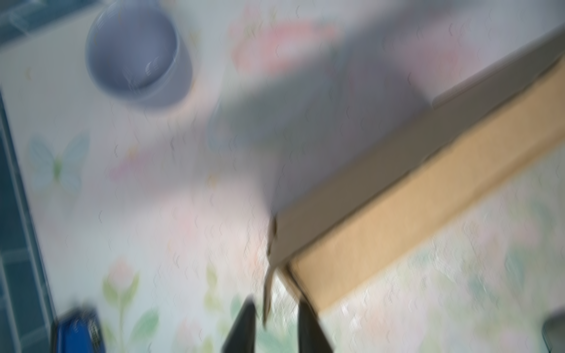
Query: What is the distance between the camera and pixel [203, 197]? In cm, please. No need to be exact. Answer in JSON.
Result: {"result_cm": 30}
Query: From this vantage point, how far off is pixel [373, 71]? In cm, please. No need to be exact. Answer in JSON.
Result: {"result_cm": 30}
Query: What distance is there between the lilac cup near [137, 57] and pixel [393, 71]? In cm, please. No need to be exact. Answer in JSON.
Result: {"result_cm": 39}
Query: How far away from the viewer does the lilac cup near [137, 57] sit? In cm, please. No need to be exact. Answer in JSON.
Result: {"result_cm": 30}
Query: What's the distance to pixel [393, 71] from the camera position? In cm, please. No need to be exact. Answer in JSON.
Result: {"result_cm": 30}
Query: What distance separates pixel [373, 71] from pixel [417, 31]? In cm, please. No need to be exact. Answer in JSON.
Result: {"result_cm": 9}
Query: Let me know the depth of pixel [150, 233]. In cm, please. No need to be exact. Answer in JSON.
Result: {"result_cm": 30}
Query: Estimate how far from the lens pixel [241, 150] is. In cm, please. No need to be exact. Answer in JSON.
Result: {"result_cm": 30}
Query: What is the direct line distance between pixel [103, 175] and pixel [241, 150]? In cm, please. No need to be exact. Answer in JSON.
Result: {"result_cm": 22}
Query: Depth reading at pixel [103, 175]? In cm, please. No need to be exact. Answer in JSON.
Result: {"result_cm": 31}
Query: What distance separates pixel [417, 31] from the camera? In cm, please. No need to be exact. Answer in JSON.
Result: {"result_cm": 30}
